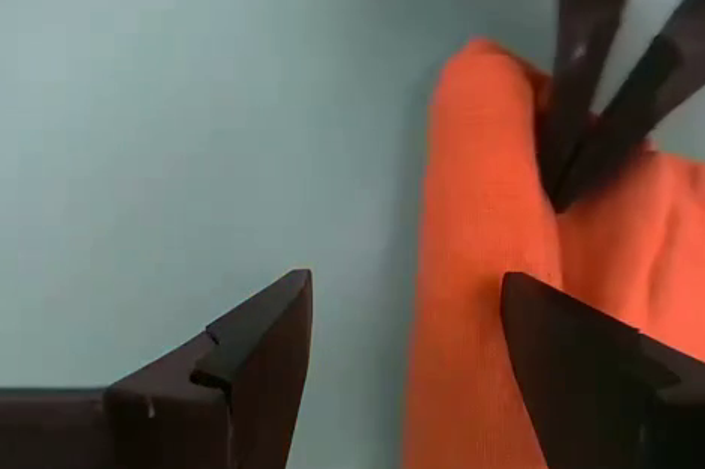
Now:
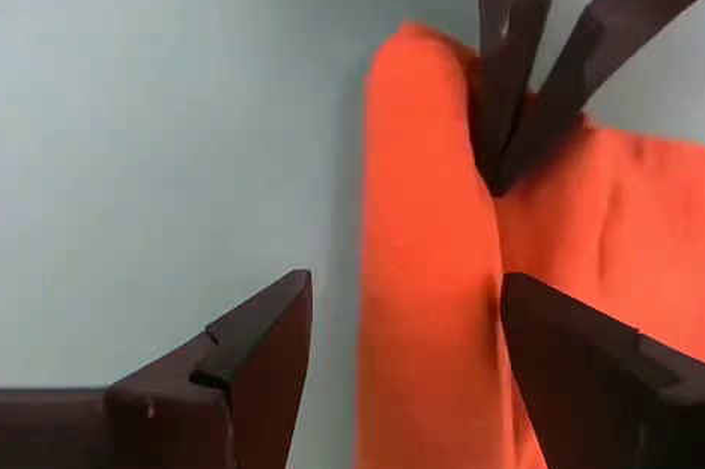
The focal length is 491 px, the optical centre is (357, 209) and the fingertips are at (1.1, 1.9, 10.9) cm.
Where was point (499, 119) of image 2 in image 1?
[566, 134]
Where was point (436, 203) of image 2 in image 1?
[500, 217]
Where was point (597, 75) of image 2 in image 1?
[669, 101]
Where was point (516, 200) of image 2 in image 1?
[576, 218]
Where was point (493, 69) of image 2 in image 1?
[564, 89]
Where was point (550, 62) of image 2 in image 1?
[616, 85]
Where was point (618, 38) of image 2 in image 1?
[694, 66]
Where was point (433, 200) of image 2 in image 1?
[497, 214]
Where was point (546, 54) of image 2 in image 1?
[611, 78]
